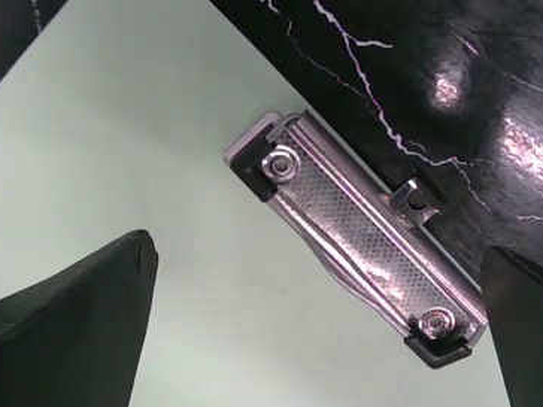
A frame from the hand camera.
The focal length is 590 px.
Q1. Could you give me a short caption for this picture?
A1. A pale clipboard with a metal clip lies on a dark, marble-patterned surface between two dark gripper fingers.

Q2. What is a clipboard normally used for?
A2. It holds sheets of paper in place and gives a firm surface to write on.

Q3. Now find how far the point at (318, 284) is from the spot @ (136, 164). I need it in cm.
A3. 7.0 centimeters

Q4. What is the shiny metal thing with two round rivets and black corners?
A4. It is the metal clip of a clipboard.

